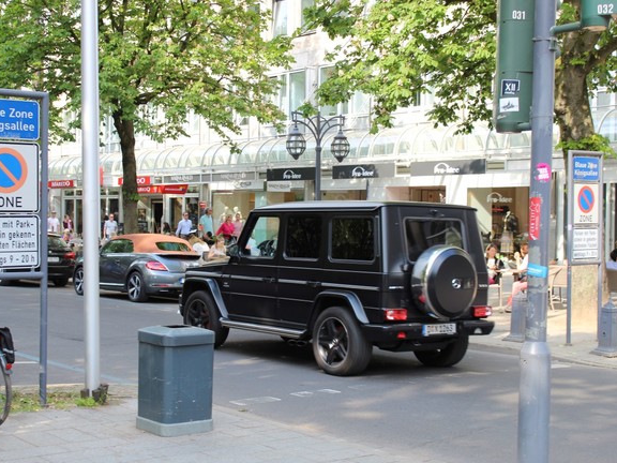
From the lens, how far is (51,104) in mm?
25966

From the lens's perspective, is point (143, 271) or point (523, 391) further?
point (143, 271)

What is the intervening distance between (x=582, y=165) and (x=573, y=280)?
97.9 inches

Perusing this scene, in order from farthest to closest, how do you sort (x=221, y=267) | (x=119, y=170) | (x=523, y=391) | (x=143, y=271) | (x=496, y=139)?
(x=119, y=170)
(x=496, y=139)
(x=143, y=271)
(x=221, y=267)
(x=523, y=391)

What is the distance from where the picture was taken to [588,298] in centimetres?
1507

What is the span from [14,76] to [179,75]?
4604 millimetres

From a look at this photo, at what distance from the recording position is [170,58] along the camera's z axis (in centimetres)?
2362

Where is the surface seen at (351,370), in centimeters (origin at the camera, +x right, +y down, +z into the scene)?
(51, 163, 1015)

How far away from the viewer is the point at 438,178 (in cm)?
2905

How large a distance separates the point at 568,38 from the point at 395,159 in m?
15.0

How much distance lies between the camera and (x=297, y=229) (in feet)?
36.7

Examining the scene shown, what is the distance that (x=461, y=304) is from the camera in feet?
33.4

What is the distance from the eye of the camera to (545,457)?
5425mm

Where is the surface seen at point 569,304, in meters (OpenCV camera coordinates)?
(3.89, 1.09, 12.96)

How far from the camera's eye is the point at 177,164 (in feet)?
131

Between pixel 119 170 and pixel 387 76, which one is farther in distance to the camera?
pixel 119 170

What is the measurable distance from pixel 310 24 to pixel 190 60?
8353mm

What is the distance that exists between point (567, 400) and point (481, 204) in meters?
19.9

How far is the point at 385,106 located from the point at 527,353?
459 inches

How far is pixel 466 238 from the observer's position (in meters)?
10.8

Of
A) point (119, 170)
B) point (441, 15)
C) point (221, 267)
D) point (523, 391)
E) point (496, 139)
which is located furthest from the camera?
point (119, 170)

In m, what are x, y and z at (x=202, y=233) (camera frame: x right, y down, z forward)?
(-3.59, 0.05, 29.34)

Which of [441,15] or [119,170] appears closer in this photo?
[441,15]
